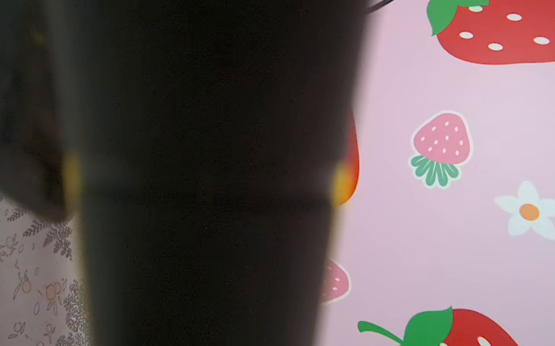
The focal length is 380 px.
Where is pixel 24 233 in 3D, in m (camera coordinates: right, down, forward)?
(-0.205, 0.048, 0.279)

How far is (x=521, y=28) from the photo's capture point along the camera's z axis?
57.6 cm

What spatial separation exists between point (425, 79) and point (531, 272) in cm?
25.5

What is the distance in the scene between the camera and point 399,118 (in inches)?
23.84

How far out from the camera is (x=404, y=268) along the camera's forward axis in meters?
0.590

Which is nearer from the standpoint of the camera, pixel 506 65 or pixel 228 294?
pixel 228 294

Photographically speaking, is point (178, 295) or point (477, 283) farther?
point (477, 283)

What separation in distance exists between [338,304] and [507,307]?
194mm

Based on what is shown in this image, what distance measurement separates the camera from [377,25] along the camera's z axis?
2.025ft

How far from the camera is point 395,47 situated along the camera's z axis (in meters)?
0.611

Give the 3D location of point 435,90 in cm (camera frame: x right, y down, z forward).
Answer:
(21.9, -11.5, 59.8)

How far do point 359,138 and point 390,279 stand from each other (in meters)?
0.186

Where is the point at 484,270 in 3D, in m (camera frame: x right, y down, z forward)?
(0.249, 0.108, 0.573)

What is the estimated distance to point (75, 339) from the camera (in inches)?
11.96

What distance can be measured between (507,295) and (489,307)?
0.025m

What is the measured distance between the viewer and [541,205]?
56.8 cm

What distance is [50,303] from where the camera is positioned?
28.7 centimetres

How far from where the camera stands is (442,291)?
0.579m

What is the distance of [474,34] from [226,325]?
63.7 centimetres

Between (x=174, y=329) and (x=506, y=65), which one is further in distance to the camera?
(x=506, y=65)

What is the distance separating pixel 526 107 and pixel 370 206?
0.750ft
